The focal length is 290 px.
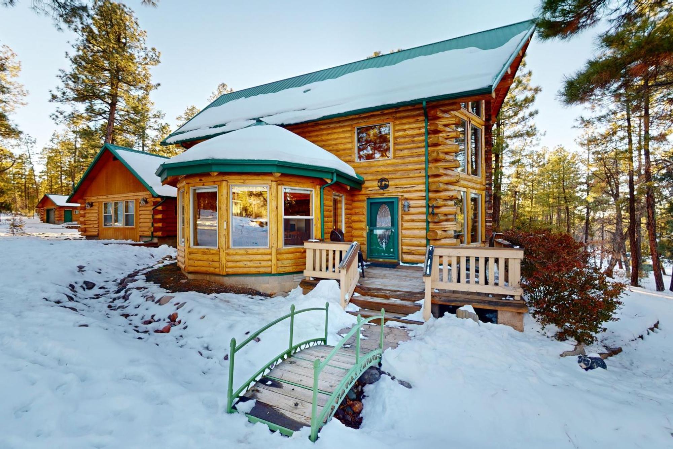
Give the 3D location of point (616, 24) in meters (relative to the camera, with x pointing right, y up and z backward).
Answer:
(5.21, 3.72, -5.40)

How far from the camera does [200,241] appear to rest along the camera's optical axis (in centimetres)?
820

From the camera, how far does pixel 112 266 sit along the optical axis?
9922mm

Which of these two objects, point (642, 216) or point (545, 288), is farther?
point (642, 216)

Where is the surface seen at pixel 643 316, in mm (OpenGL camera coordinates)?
(8134, -2427, -7691)

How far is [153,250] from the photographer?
13375 millimetres

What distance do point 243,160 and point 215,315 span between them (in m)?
3.73

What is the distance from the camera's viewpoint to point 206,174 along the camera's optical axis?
790 cm

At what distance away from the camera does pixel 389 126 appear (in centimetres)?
1000

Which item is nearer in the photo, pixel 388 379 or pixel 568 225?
pixel 388 379

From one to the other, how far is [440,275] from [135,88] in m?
26.7

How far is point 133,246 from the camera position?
13.3 metres

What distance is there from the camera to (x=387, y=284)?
704cm

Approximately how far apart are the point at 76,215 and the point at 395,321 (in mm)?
42223

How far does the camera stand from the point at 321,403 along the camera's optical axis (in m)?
3.10

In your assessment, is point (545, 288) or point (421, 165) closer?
point (545, 288)

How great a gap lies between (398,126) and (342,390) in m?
8.60

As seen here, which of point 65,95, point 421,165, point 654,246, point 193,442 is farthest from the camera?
point 65,95

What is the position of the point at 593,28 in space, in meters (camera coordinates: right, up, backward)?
(4.82, 3.68, -5.45)

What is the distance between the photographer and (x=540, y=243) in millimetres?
7465

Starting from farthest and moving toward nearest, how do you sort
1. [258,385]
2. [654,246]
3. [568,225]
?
[568,225] > [654,246] > [258,385]

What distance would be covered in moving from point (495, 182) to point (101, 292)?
73.9 ft

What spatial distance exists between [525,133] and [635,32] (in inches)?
715
